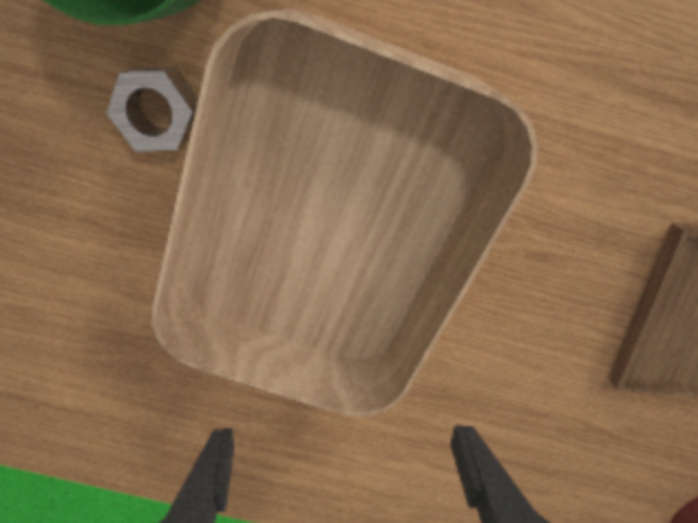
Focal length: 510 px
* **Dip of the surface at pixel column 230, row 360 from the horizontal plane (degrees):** 90°
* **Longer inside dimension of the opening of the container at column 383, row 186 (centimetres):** 18.6 centimetres
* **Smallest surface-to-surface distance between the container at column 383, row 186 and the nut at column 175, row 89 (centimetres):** 0.9 centimetres
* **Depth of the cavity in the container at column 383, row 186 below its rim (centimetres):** 5.1 centimetres
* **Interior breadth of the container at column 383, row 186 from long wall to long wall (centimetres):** 14.4 centimetres
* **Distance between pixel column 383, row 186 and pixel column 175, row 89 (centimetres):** 12.0 centimetres
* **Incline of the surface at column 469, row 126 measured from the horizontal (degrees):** 0°
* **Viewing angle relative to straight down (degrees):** 27°
